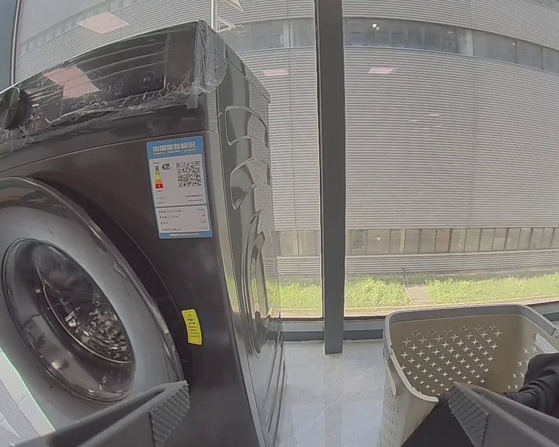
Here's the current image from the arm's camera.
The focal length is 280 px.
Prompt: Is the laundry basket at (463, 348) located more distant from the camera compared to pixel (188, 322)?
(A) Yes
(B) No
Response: (A)

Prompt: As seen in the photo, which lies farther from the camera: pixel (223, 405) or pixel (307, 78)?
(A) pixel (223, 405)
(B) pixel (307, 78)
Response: (B)

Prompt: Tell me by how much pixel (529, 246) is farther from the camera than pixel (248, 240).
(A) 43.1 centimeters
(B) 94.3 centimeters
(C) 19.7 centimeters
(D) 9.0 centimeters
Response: (A)

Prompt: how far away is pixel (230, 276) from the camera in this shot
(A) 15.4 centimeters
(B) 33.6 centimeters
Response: (B)

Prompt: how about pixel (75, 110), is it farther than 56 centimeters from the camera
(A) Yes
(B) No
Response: (B)

